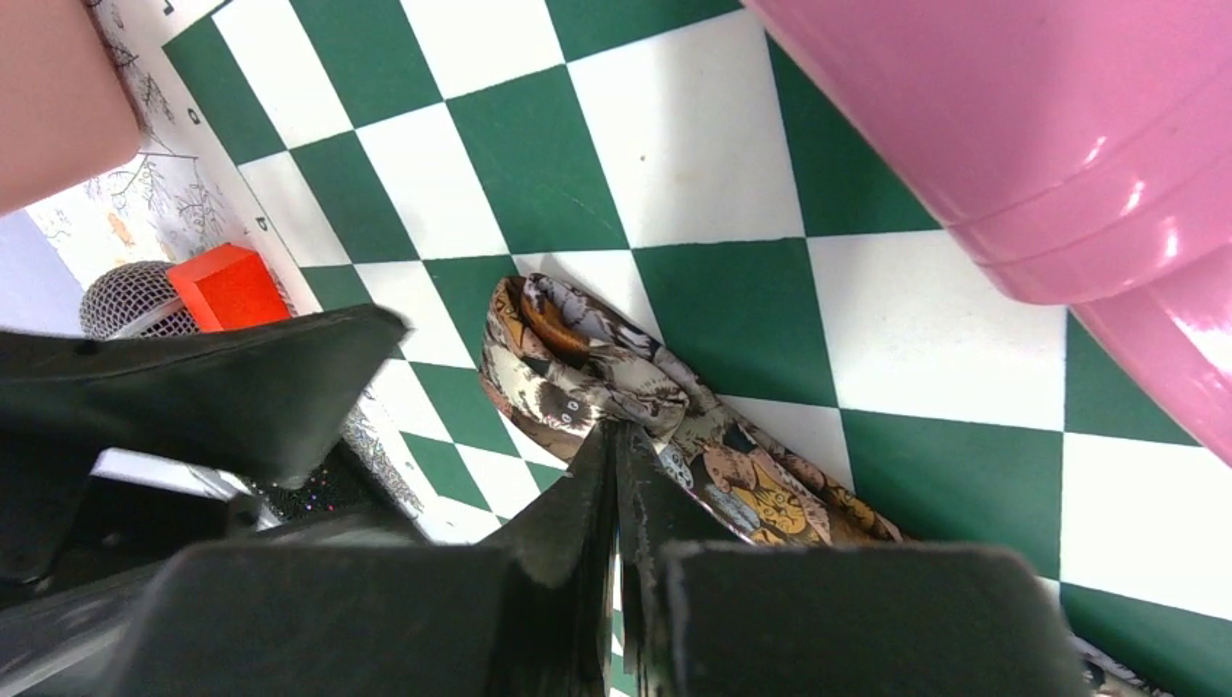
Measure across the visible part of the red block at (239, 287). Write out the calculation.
True size ~ 3.1 cm
Edges: (190, 313), (267, 274)
Size in the image = sqrt((267 - 190)**2 + (313 - 274)**2) = 86 px
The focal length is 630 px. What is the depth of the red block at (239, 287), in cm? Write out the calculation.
Distance = focal length * true size / size in the image = 630 * 3.1 / 86 = 22.7 cm
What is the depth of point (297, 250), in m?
0.21
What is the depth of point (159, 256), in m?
0.30
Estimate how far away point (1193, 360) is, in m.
0.06
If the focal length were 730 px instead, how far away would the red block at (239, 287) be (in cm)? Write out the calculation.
Distance = focal length * true size / size in the image = 730 * 3.1 / 86 = 26.3 cm
